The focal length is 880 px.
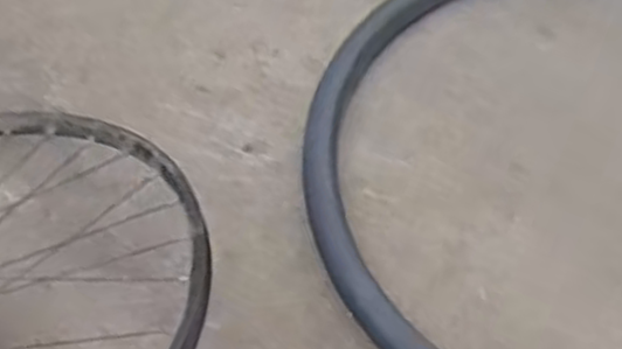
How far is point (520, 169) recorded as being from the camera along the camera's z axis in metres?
0.94

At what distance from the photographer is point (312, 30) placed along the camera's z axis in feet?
3.45

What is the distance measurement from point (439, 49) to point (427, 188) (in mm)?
195

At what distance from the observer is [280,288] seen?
0.88 metres

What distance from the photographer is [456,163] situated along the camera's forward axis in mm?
945

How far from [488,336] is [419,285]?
84 mm

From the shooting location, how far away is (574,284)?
2.826 ft

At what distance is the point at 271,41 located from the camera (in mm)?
1055

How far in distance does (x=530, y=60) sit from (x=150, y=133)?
1.461 feet

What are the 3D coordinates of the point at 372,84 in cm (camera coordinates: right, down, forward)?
(7.1, -10.2, 99.4)

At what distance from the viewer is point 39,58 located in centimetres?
107.5

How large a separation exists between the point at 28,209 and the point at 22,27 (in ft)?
0.99

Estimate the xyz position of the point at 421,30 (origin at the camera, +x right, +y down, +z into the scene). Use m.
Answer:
(0.133, -0.172, 1.044)

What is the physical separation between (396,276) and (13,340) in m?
0.36

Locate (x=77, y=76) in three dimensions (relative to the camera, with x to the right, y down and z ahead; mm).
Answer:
(-262, -111, 1028)

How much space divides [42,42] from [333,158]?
0.41 metres

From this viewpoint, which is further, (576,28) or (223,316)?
(576,28)

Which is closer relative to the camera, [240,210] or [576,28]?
[240,210]

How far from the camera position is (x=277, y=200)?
0.93 meters

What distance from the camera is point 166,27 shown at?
107.7cm
